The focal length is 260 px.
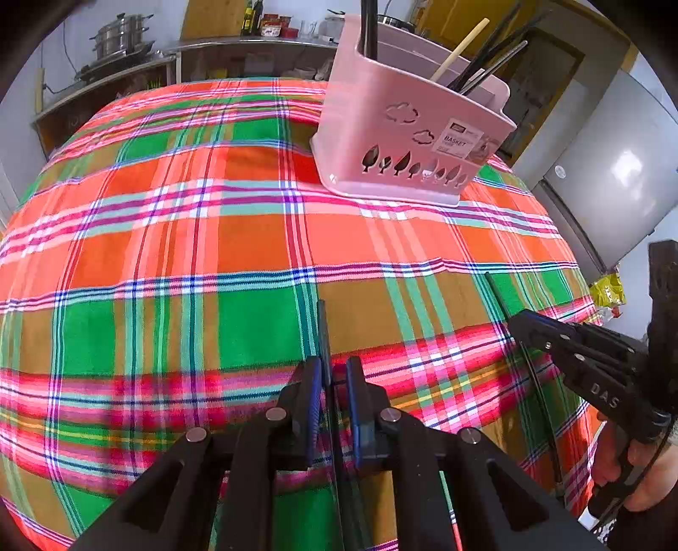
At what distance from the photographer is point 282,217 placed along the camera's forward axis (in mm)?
166

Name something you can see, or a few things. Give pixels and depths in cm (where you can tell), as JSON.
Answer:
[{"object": "plaid tablecloth", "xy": [211, 237], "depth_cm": 14.5}, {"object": "steel pot", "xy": [120, 38]}, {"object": "black chopstick", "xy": [323, 339], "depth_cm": 13.5}, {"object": "grey fridge", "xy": [614, 186]}, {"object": "pink utensil basket", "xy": [406, 140], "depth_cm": 16.1}]

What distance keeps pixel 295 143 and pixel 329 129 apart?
0.042 meters

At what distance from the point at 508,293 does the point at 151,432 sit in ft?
0.892

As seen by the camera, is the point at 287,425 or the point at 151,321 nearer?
the point at 287,425

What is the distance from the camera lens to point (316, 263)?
15.7cm

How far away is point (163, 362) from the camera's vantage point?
0.107m

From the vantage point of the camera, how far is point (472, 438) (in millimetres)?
62

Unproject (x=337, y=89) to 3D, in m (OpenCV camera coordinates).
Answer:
(0.001, -0.161, 0.156)

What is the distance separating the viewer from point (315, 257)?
6.23 inches

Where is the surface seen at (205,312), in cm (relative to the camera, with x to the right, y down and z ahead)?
(-6.9, 0.8, 12.5)

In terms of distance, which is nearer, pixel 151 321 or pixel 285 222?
pixel 151 321

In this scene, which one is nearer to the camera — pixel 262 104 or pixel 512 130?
pixel 512 130

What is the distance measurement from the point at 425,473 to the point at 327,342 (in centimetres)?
8.8

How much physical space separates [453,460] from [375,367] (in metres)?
0.076

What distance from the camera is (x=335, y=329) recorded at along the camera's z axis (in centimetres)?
14.0

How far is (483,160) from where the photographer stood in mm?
185

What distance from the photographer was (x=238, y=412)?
0.107 meters
